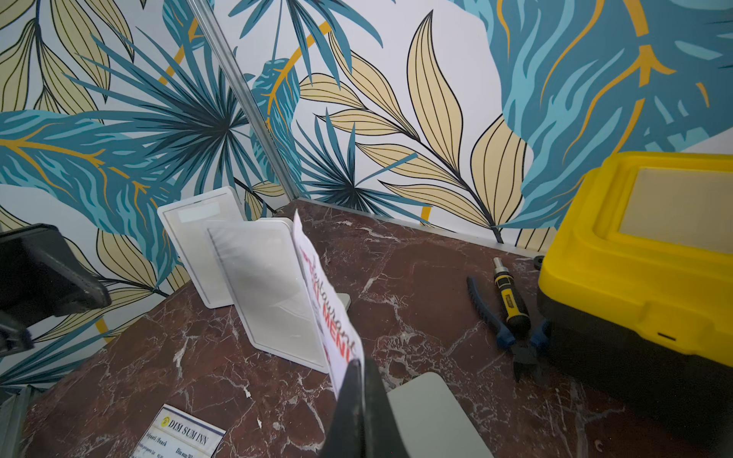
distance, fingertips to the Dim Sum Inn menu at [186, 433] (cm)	43.5
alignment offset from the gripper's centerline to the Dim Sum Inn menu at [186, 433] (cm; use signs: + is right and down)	[-25.1, 32.5]
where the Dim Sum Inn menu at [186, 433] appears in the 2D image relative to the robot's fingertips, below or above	below
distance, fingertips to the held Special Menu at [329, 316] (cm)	2.3
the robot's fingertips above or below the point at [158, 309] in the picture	below
